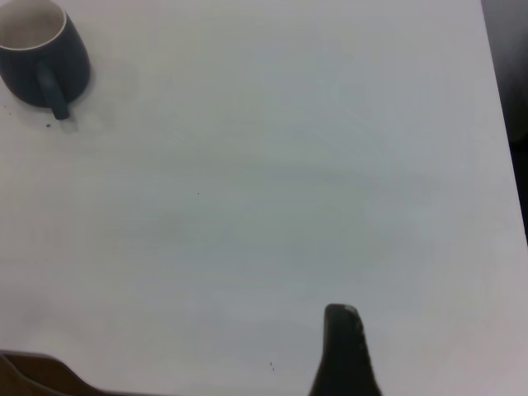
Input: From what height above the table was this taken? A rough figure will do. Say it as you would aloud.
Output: eighteen inches
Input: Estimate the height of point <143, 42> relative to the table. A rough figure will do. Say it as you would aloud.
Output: zero inches
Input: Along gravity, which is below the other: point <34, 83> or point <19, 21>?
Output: point <34, 83>
